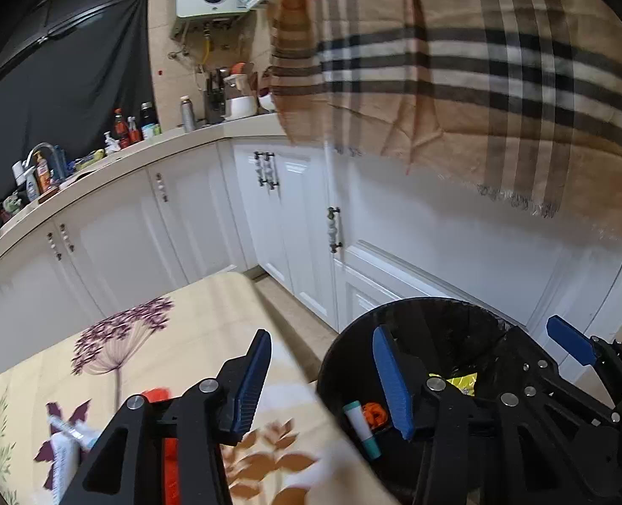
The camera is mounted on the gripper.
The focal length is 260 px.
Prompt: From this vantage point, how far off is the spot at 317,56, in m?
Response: 0.368 m.

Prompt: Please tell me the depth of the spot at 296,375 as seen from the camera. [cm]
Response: 18.7 cm.

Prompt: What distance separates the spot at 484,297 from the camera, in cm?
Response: 35.6 cm.

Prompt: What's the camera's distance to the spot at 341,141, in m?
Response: 0.412 m.

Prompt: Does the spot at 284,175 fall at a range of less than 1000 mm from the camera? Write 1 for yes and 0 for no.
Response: 1

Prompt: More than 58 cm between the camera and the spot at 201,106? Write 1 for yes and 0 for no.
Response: 1

